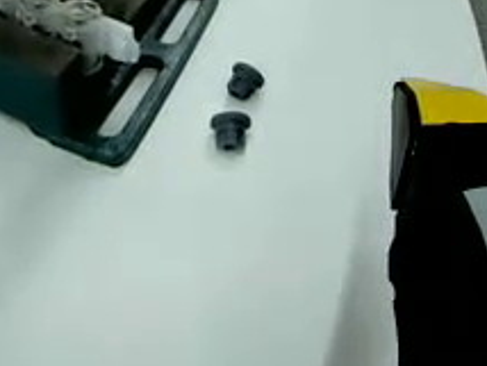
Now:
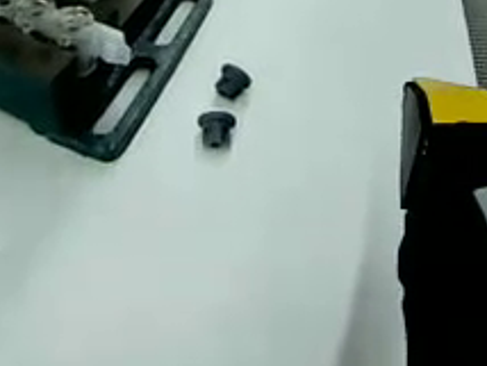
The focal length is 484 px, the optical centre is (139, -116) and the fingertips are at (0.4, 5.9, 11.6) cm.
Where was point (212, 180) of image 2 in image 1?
[224, 184]
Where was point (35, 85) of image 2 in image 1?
[38, 83]
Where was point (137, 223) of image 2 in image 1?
[148, 230]
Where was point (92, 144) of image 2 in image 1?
[98, 146]
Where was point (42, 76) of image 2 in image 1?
[46, 73]
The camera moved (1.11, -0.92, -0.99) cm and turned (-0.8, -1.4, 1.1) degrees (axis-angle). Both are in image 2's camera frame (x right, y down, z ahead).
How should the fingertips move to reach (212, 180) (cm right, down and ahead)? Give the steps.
Match in image 1: (224, 184)
Lens distortion: too large to triangulate
Estimated depth ≈ 19.1 cm
Right of the camera ≈ 3.4 cm
Down from the camera ≈ 13.7 cm
Offset = (right, down, depth) − fingertips = (3.4, 13.7, 19.1) − (0.4, 5.9, 11.6) = (3.0, 7.8, 7.5) cm
Would closing now pinch that exact spot? no
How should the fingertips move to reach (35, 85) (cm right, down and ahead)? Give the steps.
Match in image 1: (38, 83)
Lens distortion: too large to triangulate
Estimated depth ≈ 20.1 cm
Right of the camera ≈ -4.7 cm
Down from the camera ≈ 9.1 cm
Offset = (right, down, depth) − fingertips = (-4.7, 9.1, 20.1) − (0.4, 5.9, 11.6) = (-5.1, 3.2, 8.5) cm
Would closing now pinch that exact spot? no
